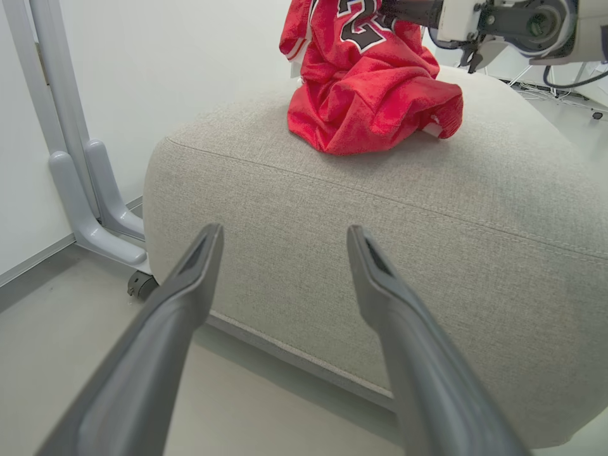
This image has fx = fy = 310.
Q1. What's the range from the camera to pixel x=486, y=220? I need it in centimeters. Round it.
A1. 26 centimeters

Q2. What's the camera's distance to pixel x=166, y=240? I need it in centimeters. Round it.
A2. 36 centimeters

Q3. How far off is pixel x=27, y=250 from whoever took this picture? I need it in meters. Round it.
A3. 0.46 meters

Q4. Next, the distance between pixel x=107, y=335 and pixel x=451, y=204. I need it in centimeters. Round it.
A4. 50 centimeters

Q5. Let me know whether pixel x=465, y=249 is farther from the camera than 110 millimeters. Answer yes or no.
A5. Yes

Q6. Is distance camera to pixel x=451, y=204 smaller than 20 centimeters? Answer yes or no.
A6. No

